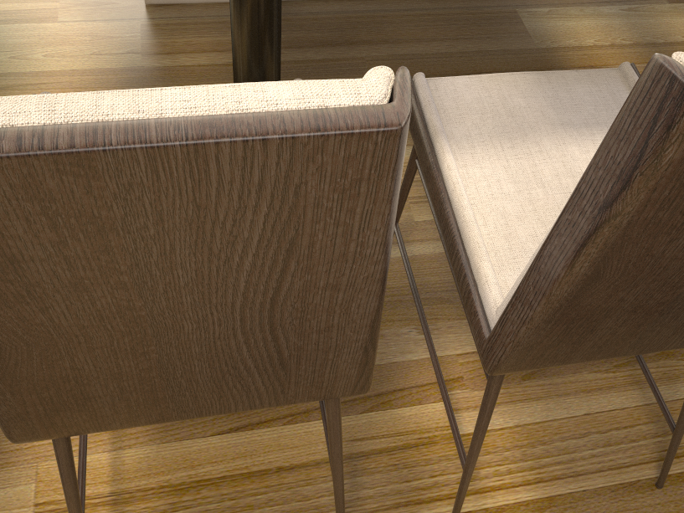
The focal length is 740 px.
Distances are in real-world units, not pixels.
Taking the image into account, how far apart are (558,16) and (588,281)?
1630mm

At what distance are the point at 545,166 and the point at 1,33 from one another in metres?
1.49

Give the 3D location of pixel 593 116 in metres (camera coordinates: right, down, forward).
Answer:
(0.40, -0.22, 1.15)

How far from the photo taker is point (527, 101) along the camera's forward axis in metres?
1.15

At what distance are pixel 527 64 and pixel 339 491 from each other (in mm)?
1344

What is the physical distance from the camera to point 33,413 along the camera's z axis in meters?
0.78

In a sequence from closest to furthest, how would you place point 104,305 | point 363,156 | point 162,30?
point 363,156 → point 104,305 → point 162,30

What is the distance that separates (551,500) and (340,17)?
139 centimetres

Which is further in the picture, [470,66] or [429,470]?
[470,66]

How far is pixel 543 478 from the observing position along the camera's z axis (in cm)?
129

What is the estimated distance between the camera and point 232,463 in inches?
50.0

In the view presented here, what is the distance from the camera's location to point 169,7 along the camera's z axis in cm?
202

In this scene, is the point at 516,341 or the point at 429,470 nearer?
the point at 516,341

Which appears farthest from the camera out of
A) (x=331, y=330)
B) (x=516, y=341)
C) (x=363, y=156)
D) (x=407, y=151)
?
(x=407, y=151)

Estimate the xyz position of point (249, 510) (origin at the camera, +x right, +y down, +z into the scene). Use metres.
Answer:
(-0.15, 0.41, 1.23)

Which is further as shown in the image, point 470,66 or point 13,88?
point 470,66

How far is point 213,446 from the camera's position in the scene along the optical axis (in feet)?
4.22

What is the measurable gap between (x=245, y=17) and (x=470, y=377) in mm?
803

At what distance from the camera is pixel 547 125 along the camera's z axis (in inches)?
44.3

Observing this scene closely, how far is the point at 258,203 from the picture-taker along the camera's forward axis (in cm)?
53

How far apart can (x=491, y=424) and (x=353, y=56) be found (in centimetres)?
106

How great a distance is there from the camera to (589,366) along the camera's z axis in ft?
4.69

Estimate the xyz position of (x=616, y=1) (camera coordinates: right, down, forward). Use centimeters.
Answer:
(85, -79, 222)
